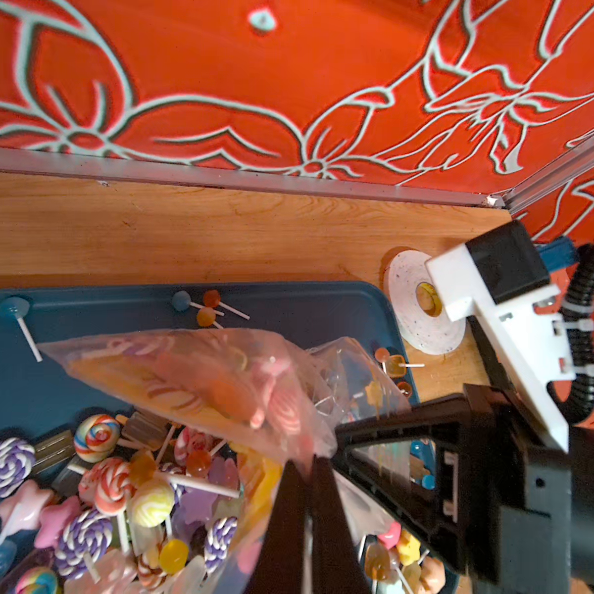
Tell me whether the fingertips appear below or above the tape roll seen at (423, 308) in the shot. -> below
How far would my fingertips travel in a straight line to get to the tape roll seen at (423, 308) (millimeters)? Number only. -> 336
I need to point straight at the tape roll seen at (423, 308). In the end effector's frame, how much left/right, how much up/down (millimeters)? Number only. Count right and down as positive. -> (144, 113)
